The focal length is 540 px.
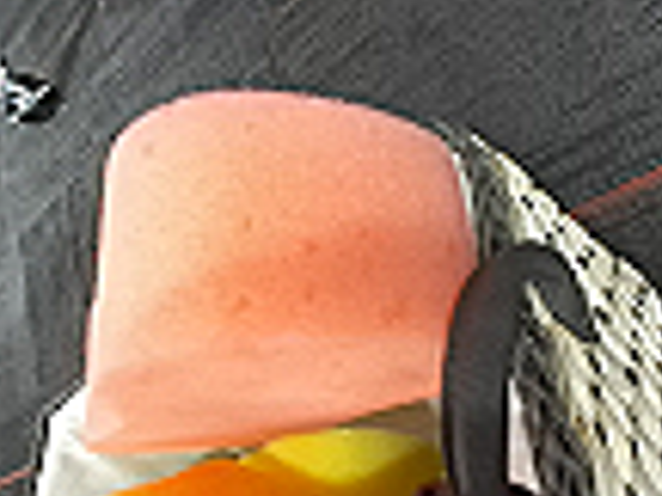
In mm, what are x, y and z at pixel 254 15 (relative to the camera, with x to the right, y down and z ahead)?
(-80, -248, 576)

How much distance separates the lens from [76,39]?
0.856 m

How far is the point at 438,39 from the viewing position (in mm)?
420

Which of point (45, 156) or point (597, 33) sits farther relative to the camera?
point (45, 156)

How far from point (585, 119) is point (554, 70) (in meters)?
0.043

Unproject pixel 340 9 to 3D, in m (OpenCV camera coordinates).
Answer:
(0.009, -0.221, 0.495)

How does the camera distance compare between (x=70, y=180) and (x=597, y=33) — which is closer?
(x=597, y=33)

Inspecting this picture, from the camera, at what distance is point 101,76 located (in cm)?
79.1

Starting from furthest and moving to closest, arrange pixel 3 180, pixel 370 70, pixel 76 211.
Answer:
1. pixel 3 180
2. pixel 76 211
3. pixel 370 70

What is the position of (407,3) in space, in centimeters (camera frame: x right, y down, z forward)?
(6.5, -20.5, 44.4)

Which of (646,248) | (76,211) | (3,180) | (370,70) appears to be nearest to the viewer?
(646,248)

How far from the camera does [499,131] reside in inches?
14.91

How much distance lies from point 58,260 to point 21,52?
16.76 inches

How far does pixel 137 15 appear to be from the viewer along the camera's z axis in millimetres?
738

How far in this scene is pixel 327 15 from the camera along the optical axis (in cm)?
50.4

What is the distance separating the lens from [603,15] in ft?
1.101

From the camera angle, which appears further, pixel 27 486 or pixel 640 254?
pixel 27 486

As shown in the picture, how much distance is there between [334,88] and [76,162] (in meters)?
0.501

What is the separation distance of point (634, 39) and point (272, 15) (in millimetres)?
361

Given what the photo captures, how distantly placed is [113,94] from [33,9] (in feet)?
1.216

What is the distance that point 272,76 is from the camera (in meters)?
0.548

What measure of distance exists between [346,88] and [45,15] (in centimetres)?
71.7

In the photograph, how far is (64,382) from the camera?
79.1 cm
